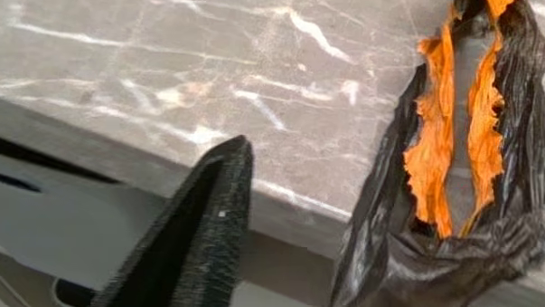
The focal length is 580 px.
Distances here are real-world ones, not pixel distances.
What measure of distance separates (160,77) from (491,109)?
152mm

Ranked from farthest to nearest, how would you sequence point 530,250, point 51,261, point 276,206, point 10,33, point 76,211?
1. point 51,261
2. point 76,211
3. point 10,33
4. point 276,206
5. point 530,250

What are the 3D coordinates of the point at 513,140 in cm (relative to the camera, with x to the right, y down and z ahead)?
(9.8, -0.5, 22.7)

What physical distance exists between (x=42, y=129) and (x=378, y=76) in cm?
15.7

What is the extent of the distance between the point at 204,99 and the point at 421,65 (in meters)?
0.101

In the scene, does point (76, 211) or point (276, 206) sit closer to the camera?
point (276, 206)

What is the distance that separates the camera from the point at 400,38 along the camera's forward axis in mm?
300

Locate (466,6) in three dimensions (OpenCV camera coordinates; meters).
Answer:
(0.094, -0.072, 0.276)

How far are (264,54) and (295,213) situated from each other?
8.8cm

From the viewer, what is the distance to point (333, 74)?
286 millimetres

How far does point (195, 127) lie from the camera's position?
0.268 meters

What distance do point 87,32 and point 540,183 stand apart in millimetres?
224

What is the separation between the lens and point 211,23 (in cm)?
30.7

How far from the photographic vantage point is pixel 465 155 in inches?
9.90

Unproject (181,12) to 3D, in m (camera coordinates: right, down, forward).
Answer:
(-0.046, -0.072, 0.312)

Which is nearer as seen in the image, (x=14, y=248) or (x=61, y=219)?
(x=61, y=219)

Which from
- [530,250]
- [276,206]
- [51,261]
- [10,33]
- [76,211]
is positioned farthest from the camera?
[51,261]

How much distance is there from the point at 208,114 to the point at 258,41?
0.172 feet

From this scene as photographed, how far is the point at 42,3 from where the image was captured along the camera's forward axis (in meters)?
0.317

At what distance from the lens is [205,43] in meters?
0.299

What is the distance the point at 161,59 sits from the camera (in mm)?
293

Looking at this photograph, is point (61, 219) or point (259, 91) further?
point (61, 219)

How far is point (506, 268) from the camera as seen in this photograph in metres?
0.207
